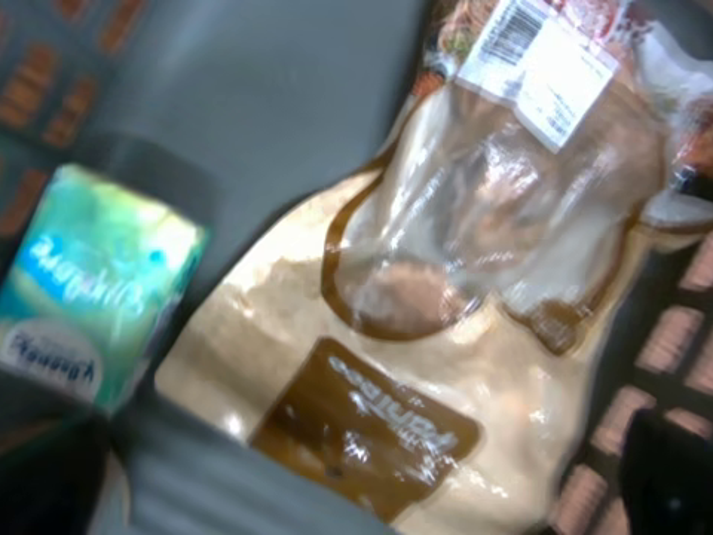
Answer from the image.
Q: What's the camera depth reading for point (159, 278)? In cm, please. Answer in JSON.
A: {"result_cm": 16.7}
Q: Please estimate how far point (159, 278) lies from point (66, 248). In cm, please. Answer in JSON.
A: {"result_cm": 3.2}
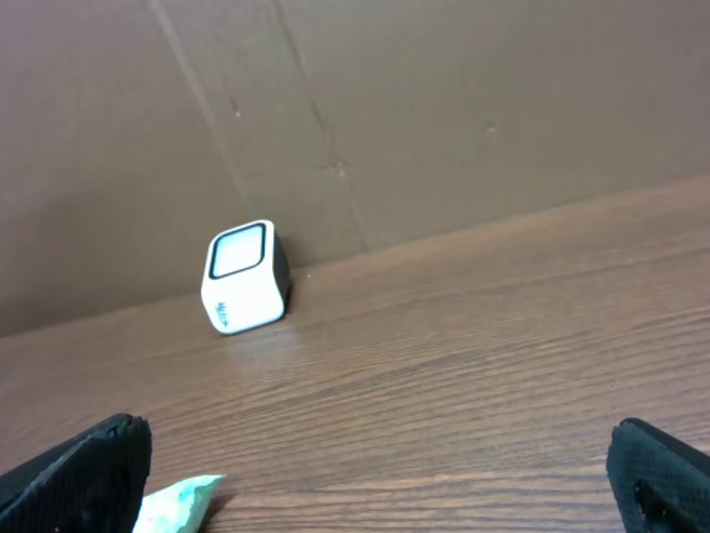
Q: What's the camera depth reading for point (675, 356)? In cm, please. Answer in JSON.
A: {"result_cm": 31.7}
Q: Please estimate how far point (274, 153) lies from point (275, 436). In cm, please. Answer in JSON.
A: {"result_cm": 36.8}
